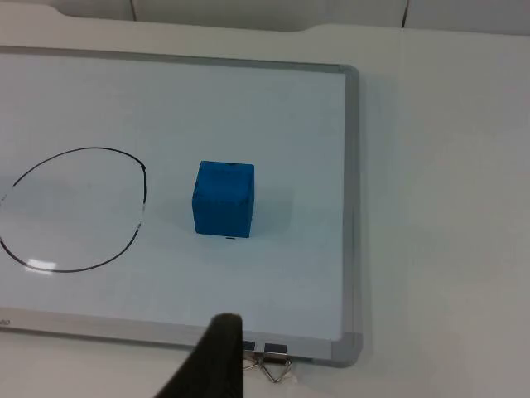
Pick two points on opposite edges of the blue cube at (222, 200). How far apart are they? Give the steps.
Real span ≈ 6.6 cm
Edge pixels: (220, 235), (226, 162)
Apparent span = sqrt((226 - 220)^2 + (235 - 162)^2) = 73 px
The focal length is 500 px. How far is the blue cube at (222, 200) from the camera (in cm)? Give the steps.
Depth = focal length * real span / apparent span = 500 * 6.6 / 73 = 45.2 cm
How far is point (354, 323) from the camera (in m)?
0.412
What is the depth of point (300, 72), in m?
0.628
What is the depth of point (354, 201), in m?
0.496
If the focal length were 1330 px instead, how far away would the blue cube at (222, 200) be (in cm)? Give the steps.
Depth = focal length * real span / apparent span = 1330 * 6.6 / 73 = 120.2 cm
